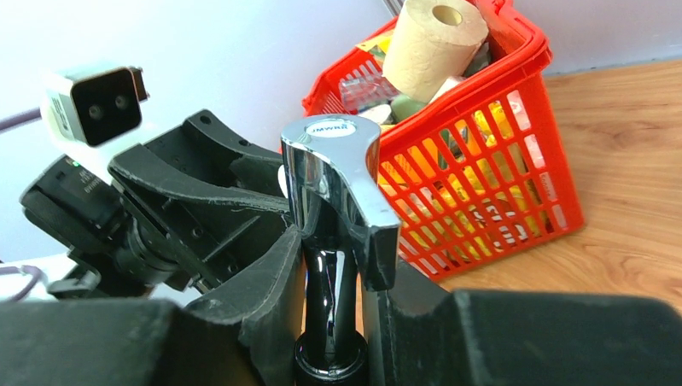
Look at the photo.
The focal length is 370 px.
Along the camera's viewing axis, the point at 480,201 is 39 cm out.
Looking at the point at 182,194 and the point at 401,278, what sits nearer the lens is the point at 401,278.
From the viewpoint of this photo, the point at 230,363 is 5 cm away.
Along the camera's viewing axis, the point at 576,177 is 47 cm out.
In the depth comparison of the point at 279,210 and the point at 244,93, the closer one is the point at 279,210.
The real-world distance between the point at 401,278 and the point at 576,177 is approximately 48 cm.
